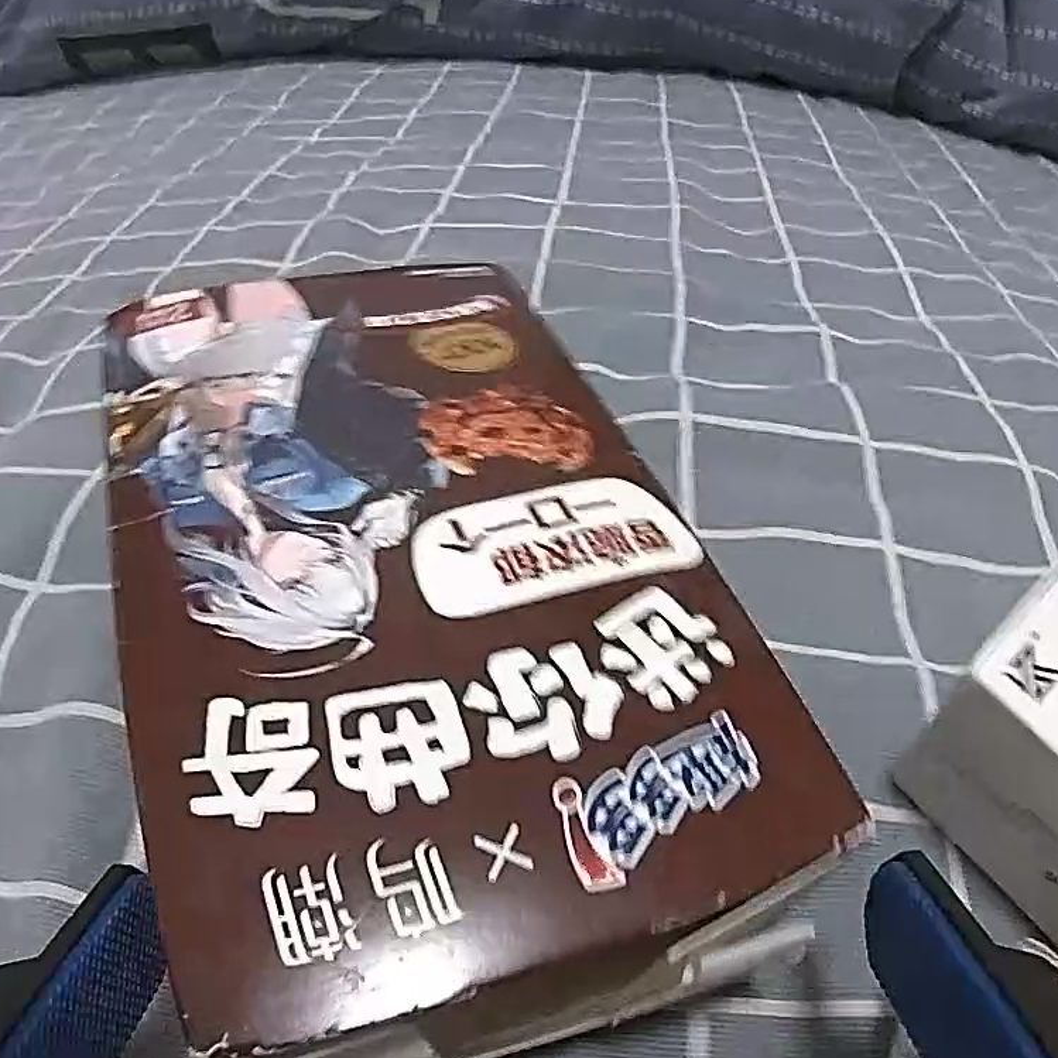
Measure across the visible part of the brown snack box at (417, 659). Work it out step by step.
True size ≈ 8.8 cm
Edge pixels: (126, 718), (734, 597)
Size in the image = √((734 − 126)² + (718 − 597)²) = 620 px
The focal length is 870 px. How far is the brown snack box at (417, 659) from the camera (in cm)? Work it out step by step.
Depth = focal length × true size ÷ size in the image = 870 × 8.8 ÷ 620 = 12.3 cm
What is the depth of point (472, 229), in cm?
32.1
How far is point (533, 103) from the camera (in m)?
0.46
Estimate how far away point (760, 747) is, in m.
0.11
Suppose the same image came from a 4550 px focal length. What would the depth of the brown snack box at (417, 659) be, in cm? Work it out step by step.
Depth = focal length × true size ÷ size in the image = 4550 × 8.8 ÷ 620 = 64.6 cm
